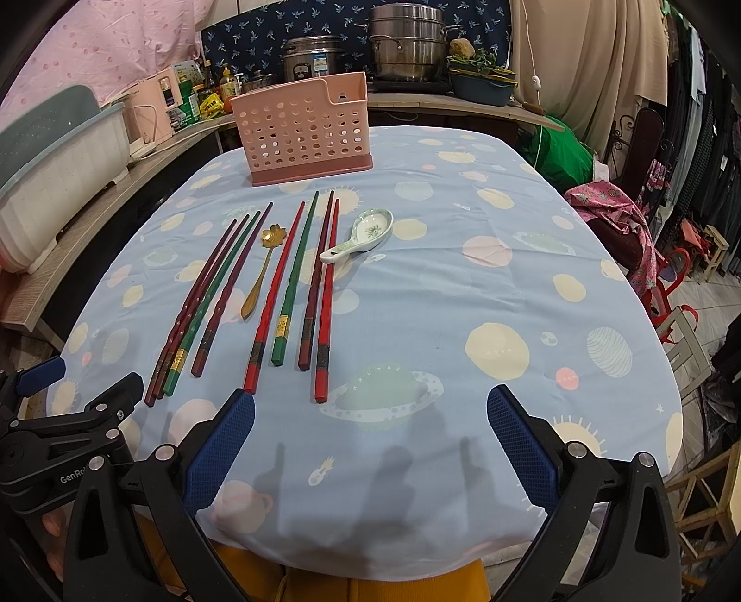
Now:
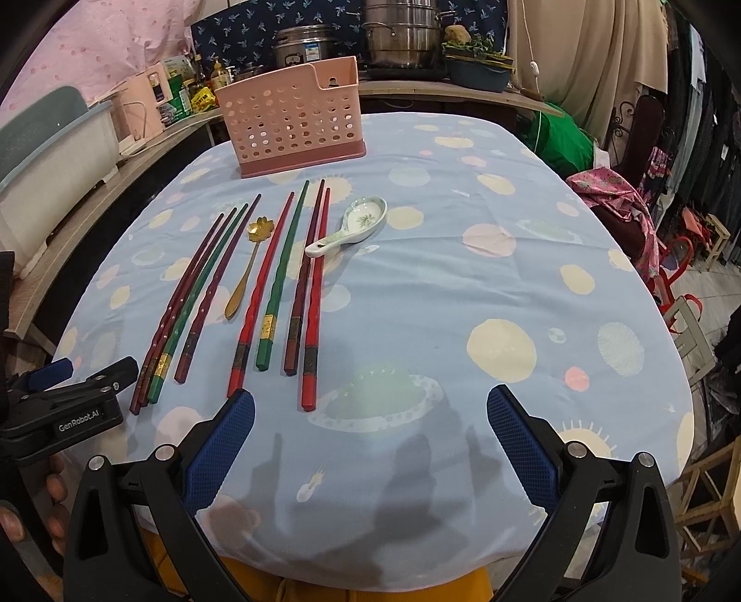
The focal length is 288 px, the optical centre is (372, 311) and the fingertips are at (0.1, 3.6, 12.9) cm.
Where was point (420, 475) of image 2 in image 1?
[422, 464]
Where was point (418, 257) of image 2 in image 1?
[421, 266]
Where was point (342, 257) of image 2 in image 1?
[351, 265]
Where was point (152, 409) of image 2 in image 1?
[167, 401]
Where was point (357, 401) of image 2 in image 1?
[365, 394]
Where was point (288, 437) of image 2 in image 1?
[299, 427]
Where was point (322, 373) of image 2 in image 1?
[333, 369]
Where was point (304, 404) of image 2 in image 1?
[317, 396]
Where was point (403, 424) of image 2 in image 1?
[406, 415]
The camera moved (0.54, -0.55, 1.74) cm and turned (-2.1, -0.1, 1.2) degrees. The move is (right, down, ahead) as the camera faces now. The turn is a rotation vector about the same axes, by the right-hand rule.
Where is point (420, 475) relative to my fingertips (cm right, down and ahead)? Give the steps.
In image 1: (422, 464)
Lens distortion: too large to triangulate
Depth ≈ 12.7 cm
Right of the camera ≈ 2.4 cm
Down from the camera ≈ 8.3 cm
From the fingertips = (right, down, depth) - fingertips = (2.4, 8.3, 12.7) - (0.1, 3.6, 12.9) = (2.3, 4.7, -0.2) cm
Is that point where the fingertips would close? no
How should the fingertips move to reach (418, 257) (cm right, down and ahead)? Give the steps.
In image 1: (421, 266)
Lens distortion: small
Without the rotation = (421, 266) rotated by (2.1, 0.1, -1.2) degrees = (421, 254)
Shift in x = 421 - 418 = 3 px, too small to triangulate
Depth ≈ 22.0 cm
Right of the camera = (x - centre x) * depth / focal length = (418 - 372) * 22.0 / 288 = 3.5 cm
Down from the camera = (y - centre y) * depth / focal length = (257 - 311) * 22.0 / 288 = -4.1 cm
From the fingertips = (right, down, depth) - fingertips = (3.5, -4.1, 22.0) - (0.1, 3.6, 12.9) = (3.4, -7.7, 9.1) cm
Is that point where the fingertips would close? no
